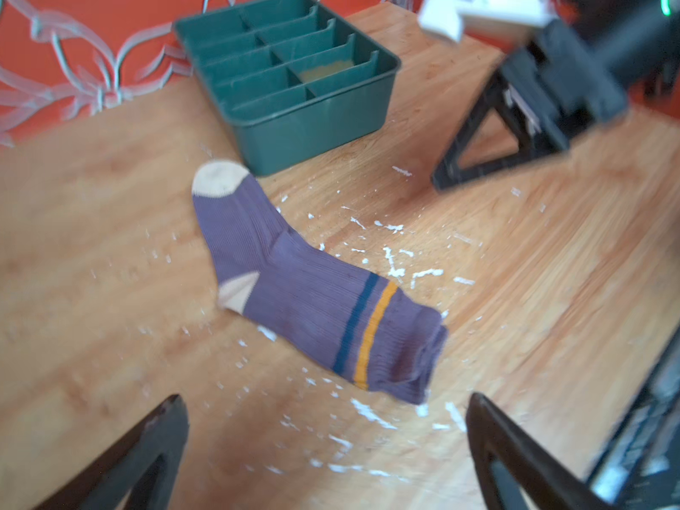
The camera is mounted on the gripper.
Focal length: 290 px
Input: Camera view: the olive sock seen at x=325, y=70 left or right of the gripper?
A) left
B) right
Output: B
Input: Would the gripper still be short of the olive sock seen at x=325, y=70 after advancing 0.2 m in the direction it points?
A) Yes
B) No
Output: A
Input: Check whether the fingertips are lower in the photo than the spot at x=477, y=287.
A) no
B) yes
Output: B
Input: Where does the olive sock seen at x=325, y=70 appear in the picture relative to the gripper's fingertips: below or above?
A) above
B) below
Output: A
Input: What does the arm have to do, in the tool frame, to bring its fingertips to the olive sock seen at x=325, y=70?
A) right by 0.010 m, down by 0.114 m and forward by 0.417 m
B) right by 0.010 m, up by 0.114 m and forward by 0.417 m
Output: B
